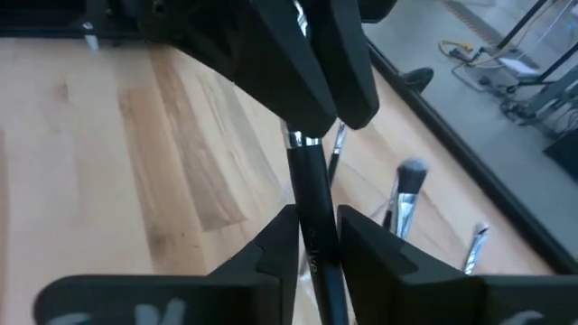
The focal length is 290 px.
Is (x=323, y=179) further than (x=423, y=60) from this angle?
No

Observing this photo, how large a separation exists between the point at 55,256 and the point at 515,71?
11.509ft

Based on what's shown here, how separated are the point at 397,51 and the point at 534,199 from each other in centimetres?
152.4

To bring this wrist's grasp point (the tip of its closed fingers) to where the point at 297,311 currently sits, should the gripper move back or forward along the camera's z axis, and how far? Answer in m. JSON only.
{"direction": "forward", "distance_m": 0.124}

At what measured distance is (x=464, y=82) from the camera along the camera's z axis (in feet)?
8.384

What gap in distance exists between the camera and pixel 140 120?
30.6 centimetres

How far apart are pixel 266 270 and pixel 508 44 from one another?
398.5 cm

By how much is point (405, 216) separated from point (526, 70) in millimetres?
3507

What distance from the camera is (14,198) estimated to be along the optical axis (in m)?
0.227

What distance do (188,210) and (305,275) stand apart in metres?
0.118

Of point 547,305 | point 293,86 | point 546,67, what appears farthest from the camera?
point 546,67

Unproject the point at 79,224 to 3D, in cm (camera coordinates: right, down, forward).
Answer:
(-16.6, 4.8, 22.8)

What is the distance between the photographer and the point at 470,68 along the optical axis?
9.043ft

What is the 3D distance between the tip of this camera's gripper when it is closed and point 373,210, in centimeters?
22.7

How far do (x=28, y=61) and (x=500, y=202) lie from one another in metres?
0.578

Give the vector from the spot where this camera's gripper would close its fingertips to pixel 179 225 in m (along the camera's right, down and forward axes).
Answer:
(-0.106, 0.035, 0.141)

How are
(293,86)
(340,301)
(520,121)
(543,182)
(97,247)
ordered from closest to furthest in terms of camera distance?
(293,86)
(340,301)
(97,247)
(543,182)
(520,121)

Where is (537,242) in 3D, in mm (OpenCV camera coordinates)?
(291, 93, 341)

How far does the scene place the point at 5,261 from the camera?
0.201m

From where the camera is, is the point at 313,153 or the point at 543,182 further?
the point at 543,182

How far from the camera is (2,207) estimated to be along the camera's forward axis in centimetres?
22.1

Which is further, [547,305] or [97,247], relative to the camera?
[97,247]

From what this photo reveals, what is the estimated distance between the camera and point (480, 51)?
2.960 meters

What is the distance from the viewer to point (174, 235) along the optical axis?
24.4cm

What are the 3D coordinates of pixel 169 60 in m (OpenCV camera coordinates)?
(-0.155, -0.132, 0.375)

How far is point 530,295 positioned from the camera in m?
0.036

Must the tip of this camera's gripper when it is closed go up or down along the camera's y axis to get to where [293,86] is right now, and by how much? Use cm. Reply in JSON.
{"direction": "up", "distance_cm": 3.9}
